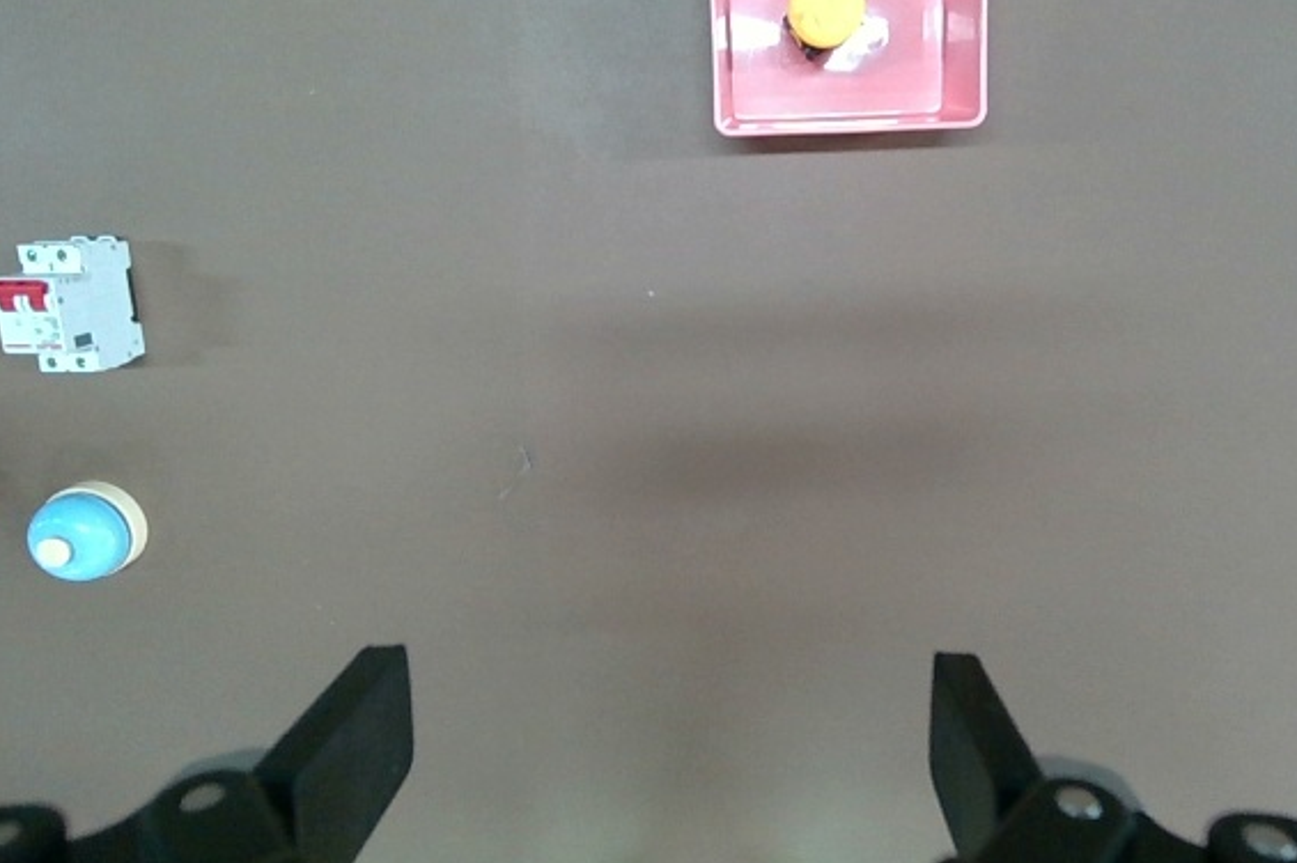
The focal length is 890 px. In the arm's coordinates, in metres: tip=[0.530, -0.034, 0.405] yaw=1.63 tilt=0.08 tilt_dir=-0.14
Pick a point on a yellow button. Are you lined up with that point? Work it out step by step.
Yellow button: pixel (827, 5)
Where the gripper would land: (724, 322)
Gap right in the picture ≈ 0.055 m
Gap up in the picture ≈ 0.175 m
Picture right, in the arm's axes = (cos(yaw), sin(yaw)) = (cos(1.63), sin(1.63)) = (-0.059, 0.998)
Picture up, in the arm's axes = (-sin(yaw), cos(yaw)) = (-0.998, -0.059)
Move = gap right × picture right + gap up × picture up = 0.055 × (-0.059, 0.998) + 0.175 × (-0.998, -0.059) = (-0.178, 0.045) m
Goal = tip + move = (0.530, -0.034) + (-0.178, 0.045) = (0.352, 0.011) m
Length of the move = √((-0.178)² + 0.045²) = 0.184 m
Lined up (within 0.02 m)? 0.184 ≥ 0.02, so no
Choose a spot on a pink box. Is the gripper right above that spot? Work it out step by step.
Pink box: pixel (912, 67)
Where the gripper would land: (724, 322)
Gap right in the picture ≈ 0.114 m
Gap up in the picture ≈ 0.156 m
Picture right, in the arm's axes = (cos(yaw), sin(yaw)) = (cos(1.63), sin(1.63)) = (-0.059, 0.998)
Picture up, in the arm's axes = (-sin(yaw), cos(yaw)) = (-0.998, -0.059)
Move = gap right × picture right + gap up × picture up = 0.114 × (-0.059, 0.998) + 0.156 × (-0.998, -0.059) = (-0.162, 0.105) m
Goal = tip + move = (0.530, -0.034) + (-0.162, 0.105) = (0.368, 0.071) m
Length of the move = √((-0.162)² + 0.105²) = 0.193 m
Lined up (within 0.02 m)? 0.193 ≥ 0.02, so no
